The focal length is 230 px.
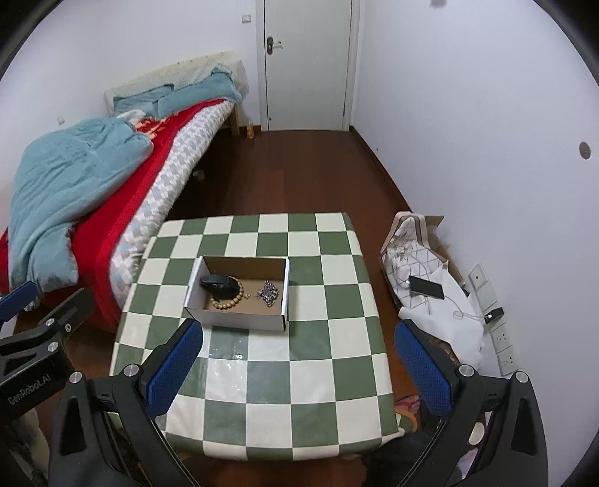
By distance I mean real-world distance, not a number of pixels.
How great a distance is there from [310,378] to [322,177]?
56.10 inches

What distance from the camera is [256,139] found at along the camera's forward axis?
199.8cm

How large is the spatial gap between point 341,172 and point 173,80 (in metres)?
1.815

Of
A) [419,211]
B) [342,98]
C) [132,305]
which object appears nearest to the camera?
[132,305]

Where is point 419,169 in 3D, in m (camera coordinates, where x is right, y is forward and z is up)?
(0.663, 1.076, 0.465)

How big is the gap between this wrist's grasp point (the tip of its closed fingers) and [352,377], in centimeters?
30.1

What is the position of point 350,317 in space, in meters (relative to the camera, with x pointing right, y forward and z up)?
(0.101, 0.430, -0.121)

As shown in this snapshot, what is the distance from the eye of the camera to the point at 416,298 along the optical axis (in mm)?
729

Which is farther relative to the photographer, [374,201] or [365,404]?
[374,201]

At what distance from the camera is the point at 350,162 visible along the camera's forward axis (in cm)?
172.3

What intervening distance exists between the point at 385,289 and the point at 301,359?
2.360 ft

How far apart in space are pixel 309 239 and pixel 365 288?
182 mm

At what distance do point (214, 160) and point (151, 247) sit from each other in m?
1.458

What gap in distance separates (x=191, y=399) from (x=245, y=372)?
0.114 meters

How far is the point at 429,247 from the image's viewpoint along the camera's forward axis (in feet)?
2.927

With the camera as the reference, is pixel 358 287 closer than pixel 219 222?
Yes

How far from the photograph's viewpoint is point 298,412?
314 millimetres

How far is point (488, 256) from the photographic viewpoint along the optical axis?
62.8 cm

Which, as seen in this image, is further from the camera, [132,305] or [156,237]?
[156,237]

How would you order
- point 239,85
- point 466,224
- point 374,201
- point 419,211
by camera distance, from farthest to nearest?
point 239,85 → point 374,201 → point 419,211 → point 466,224

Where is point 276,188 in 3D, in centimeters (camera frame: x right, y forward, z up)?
(-14.0, 144.5, 42.3)

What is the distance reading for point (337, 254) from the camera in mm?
532

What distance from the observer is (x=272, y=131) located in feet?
7.019

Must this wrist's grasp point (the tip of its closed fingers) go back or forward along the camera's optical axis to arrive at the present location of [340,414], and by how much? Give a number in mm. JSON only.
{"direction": "forward", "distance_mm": 183}

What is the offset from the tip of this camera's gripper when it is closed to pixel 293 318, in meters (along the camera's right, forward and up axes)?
(-0.010, 0.298, -0.086)

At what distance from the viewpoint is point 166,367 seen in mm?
71

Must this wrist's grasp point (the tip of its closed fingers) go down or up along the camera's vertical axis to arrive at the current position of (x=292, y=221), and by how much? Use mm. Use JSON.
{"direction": "up", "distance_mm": 122}
